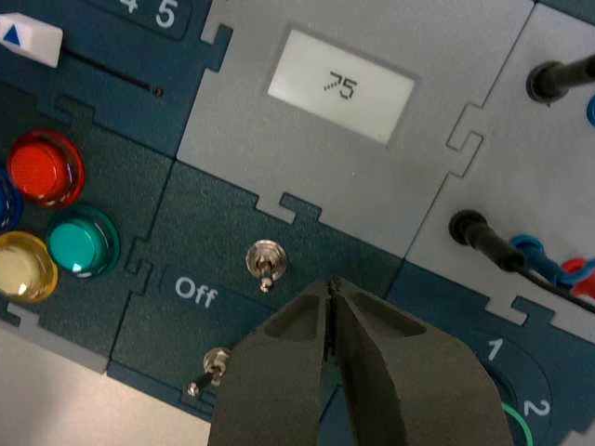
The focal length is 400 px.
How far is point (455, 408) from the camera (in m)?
0.070
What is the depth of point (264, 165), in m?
0.153
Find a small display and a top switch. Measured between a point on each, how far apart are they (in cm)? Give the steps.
Small display: at (341, 85), depth ≈ 14.4 cm
Top switch: at (266, 262), depth ≈ 15.8 cm
Gap in the image plane ≈ 7.2 cm
Depth gap = 15.8 − 14.4 = 1.4 cm
Distance = √(gap in the image plane² + depth gap²) = √(7.2² + 1.4²) = 7.3 cm
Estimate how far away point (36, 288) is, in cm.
17.2
